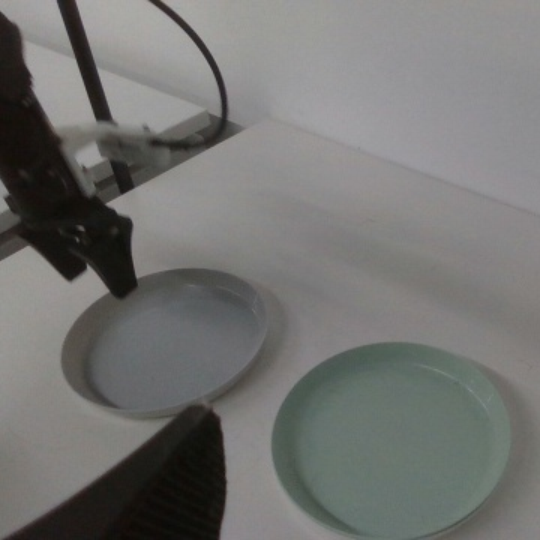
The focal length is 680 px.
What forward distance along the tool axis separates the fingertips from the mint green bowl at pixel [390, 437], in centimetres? 36.1 centimetres more.
